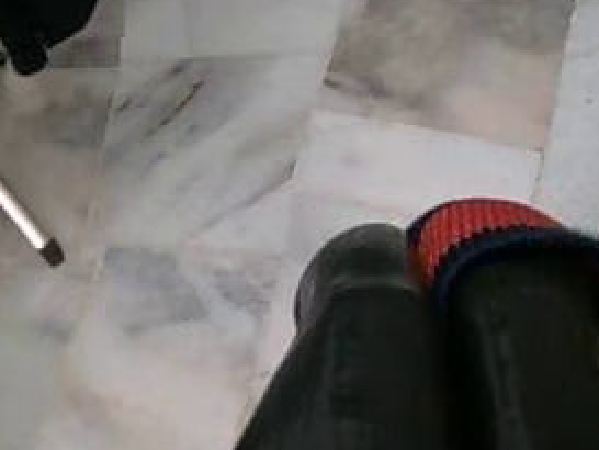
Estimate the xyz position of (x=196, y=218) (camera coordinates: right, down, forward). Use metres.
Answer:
(-0.129, -0.007, 1.127)

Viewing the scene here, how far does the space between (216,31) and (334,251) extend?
4.046 ft

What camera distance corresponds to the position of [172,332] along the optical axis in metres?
1.056

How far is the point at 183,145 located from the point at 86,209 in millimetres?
157

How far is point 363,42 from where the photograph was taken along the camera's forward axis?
1167 mm

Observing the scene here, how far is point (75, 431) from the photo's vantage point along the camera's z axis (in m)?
1.038

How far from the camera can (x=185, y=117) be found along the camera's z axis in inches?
47.94

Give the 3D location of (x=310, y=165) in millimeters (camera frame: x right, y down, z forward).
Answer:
(15, -72, 1101)

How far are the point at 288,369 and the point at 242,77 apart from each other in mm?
1169

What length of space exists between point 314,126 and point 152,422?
16.37 inches

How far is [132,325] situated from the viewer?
108.1cm

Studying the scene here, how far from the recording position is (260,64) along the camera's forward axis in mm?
1215

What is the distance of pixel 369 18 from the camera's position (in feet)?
3.887

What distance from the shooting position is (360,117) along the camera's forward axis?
1.108 m

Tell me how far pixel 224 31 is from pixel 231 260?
37.3cm

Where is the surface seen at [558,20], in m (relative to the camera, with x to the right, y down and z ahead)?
(0.313, -0.245, 1.072)

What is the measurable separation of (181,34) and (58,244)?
36.0cm

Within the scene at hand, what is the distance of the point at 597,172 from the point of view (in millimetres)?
957
